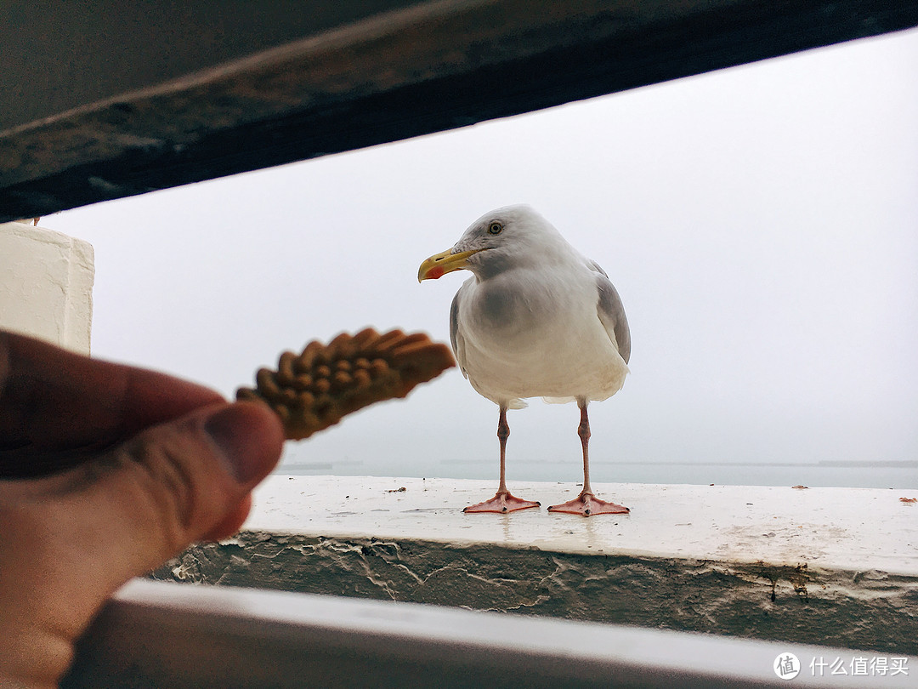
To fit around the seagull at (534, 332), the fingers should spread 15.4 centimeters.
